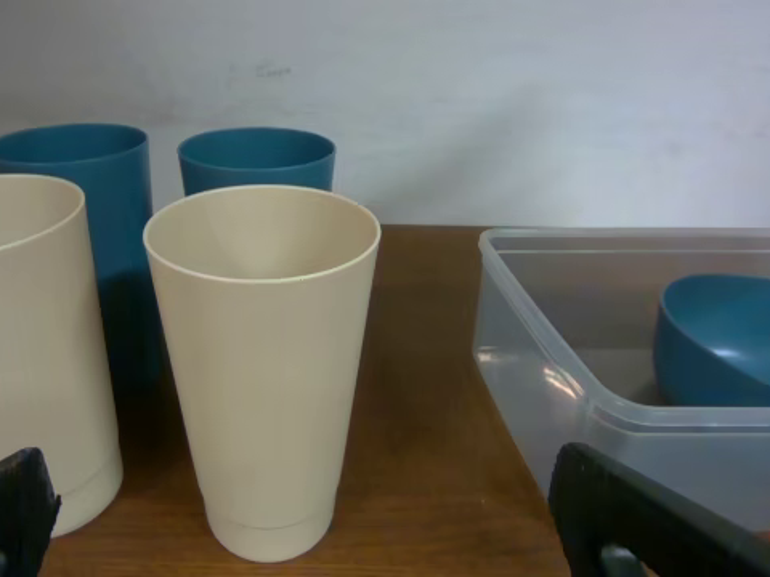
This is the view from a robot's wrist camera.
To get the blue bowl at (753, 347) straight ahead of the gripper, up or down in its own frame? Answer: down
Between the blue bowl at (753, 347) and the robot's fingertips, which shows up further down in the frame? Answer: the robot's fingertips
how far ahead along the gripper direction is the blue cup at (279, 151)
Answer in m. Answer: 0.266 meters
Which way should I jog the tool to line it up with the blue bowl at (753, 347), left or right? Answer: right
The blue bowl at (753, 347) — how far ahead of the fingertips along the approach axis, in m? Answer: 0.256 meters
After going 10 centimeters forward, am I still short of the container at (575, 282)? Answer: yes
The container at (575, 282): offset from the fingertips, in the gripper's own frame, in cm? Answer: 19.9 centimeters to the right, 9.3 centimeters down, 27.9 centimeters forward
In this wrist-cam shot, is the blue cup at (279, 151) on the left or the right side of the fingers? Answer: left
